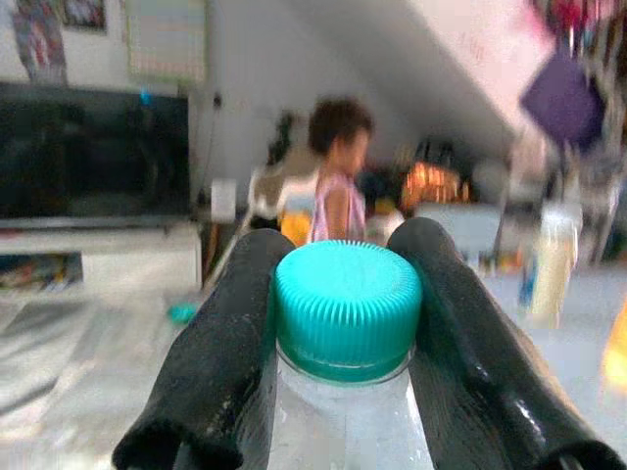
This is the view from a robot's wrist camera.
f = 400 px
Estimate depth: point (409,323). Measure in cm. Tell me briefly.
The z-distance from the camera to point (409,323) is 7.2cm.
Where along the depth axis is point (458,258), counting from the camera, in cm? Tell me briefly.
Along the camera's viewing axis, point (458,258) is 8.2cm out.
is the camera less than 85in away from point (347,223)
yes
